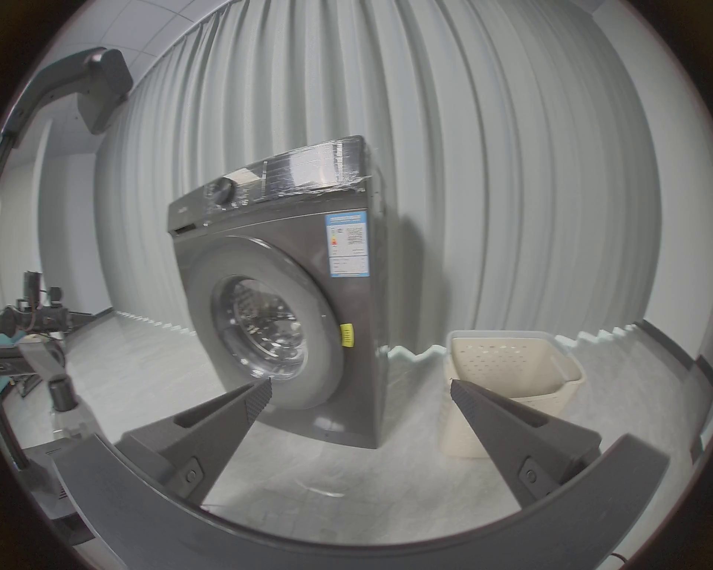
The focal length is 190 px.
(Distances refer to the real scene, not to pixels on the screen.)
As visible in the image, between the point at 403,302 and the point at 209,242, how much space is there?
2.590 ft

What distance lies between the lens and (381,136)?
0.68 m

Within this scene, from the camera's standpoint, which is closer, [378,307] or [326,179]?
[326,179]

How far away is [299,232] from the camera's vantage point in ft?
1.07

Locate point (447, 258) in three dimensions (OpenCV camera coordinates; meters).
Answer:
(0.412, -0.120, 0.821)

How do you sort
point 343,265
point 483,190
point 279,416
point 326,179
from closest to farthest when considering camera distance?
point 326,179 → point 343,265 → point 279,416 → point 483,190

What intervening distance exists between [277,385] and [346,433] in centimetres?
25.7

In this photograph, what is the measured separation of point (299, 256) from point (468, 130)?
0.85m

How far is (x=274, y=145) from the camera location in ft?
2.56

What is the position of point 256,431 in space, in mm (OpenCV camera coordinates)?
(-385, 568, 580)

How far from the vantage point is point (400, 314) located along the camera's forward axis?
3.008 ft

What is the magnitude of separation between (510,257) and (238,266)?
1.03 m

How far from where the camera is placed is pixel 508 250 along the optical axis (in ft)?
2.37

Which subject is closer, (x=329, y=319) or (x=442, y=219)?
(x=329, y=319)

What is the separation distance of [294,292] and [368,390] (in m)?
0.28

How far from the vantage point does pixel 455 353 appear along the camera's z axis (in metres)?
0.57

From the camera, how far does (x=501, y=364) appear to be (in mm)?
537

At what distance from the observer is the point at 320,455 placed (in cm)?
50.4

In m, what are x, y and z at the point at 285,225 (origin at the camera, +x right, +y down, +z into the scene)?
(-0.128, -0.106, 0.329)

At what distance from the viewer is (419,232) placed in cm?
77.7

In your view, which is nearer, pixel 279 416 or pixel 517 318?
pixel 279 416

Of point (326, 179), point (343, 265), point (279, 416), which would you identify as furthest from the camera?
point (279, 416)

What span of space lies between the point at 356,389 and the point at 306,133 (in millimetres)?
1062
